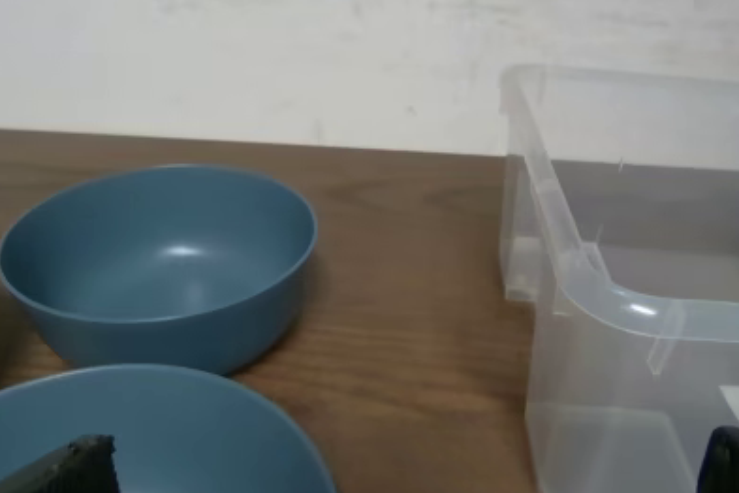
Q1. How far forward of the tool tip is the blue bowl near 215,488, along the tool axis? Round it.
A1. 12 centimetres.

Q2. Which vertical adjustment, up or down in the camera picture, aims the jaws straight at the blue bowl near 215,488?
A2. Looks like down.

Q3. What lateral offset do the fingertips have to make up to be aligned with the blue bowl near 215,488? Round it.
A3. It comes to 8 centimetres left.

